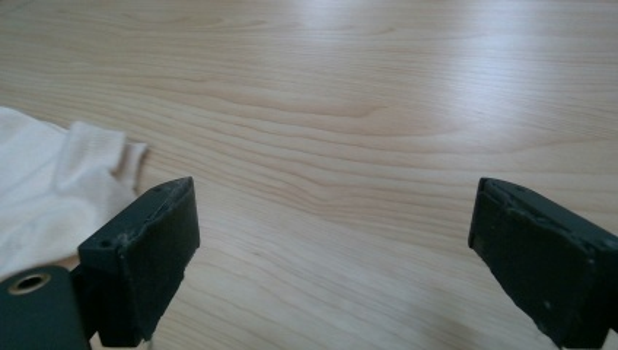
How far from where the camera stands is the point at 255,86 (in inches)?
8.92

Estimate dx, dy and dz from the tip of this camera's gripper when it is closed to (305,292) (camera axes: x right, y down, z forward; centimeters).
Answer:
(-1.0, 4.1, 1.5)

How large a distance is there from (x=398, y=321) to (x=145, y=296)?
0.290 feet

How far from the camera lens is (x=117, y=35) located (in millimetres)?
324

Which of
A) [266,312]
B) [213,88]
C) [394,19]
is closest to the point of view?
[266,312]

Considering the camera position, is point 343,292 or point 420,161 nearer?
point 343,292

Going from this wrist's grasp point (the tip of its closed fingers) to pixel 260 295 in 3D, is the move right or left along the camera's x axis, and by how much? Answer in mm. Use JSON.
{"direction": "left", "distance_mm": 29}

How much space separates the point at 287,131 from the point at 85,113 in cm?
16.4

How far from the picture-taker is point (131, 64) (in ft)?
0.907

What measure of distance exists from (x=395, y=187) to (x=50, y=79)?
31.5 centimetres

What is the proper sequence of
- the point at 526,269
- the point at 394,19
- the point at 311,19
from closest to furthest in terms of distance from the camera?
the point at 526,269, the point at 394,19, the point at 311,19

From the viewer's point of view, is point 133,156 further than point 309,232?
Yes

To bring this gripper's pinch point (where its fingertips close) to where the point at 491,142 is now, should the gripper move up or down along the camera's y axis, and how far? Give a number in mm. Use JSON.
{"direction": "up", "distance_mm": 23}

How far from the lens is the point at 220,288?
0.439 ft

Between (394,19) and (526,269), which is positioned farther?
(394,19)

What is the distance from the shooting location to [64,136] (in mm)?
216

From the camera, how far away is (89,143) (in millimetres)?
192

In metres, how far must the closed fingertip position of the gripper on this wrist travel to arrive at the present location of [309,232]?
0.039

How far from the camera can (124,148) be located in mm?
197

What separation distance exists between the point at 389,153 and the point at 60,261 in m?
0.173

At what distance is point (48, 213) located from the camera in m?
0.166

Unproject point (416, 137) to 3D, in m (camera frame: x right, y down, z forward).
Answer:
(0.059, -0.020, 0.173)

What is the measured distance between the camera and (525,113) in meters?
0.173

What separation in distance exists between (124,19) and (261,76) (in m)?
0.227

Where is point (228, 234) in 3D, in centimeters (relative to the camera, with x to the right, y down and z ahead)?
(-3.8, 2.8, 15.1)

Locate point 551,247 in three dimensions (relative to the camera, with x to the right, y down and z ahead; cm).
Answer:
(5.0, 1.5, 6.5)
